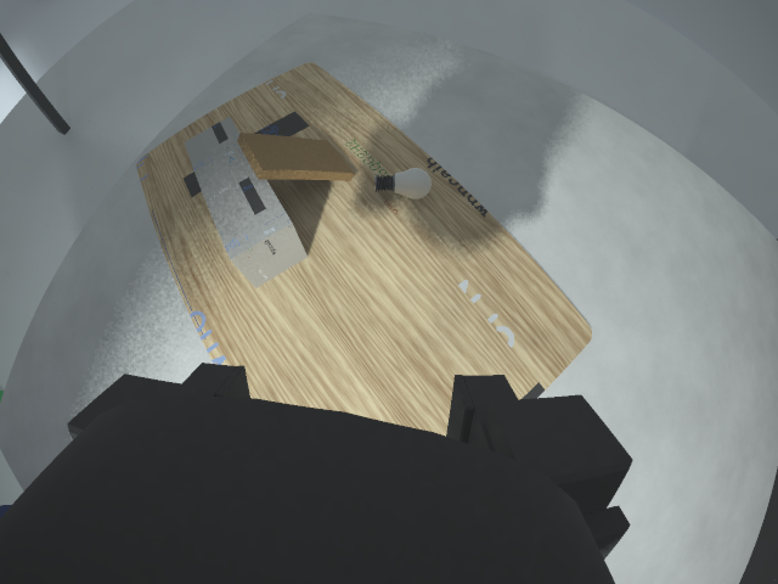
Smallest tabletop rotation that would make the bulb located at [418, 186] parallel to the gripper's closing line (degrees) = 1
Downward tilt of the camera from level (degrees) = 70
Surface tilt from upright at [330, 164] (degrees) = 52
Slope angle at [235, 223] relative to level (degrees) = 0
